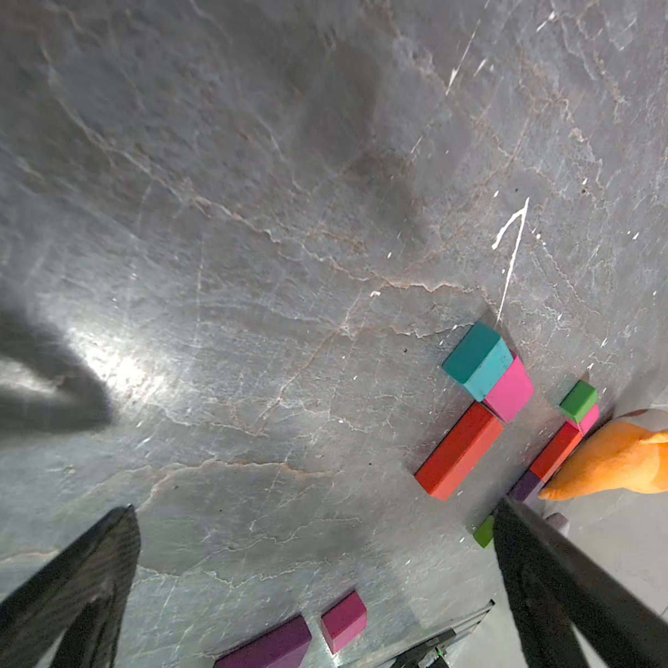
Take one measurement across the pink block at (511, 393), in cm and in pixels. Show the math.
True size ≈ 2.8 cm
Opposite edges: (496, 414), (526, 373)
Size in the image = √((526 − 496)² + (414 − 373)²) = 51 px
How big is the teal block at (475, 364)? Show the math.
True size ≈ 2.8 cm
Opposite edges: (461, 384), (499, 335)
Size in the image = √((499 − 461)² + (384 − 335)²) = 62 px
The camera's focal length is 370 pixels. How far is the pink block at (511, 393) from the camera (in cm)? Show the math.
Distance from the camera = focal length × true size / size in the image = 370 × 2.8 / 51 = 20.3 cm
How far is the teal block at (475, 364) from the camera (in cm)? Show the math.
Distance from the camera = focal length × true size / size in the image = 370 × 2.8 / 62 = 16.7 cm
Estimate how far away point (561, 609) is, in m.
0.074
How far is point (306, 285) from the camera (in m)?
0.120
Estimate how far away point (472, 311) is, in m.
0.182
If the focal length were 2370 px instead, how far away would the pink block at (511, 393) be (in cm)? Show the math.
Distance from the camera = focal length × true size / size in the image = 2370 × 2.8 / 51 = 130.1 cm
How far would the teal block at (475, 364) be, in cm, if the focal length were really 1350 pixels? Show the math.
Distance from the camera = focal length × true size / size in the image = 1350 × 2.8 / 62 = 61.0 cm
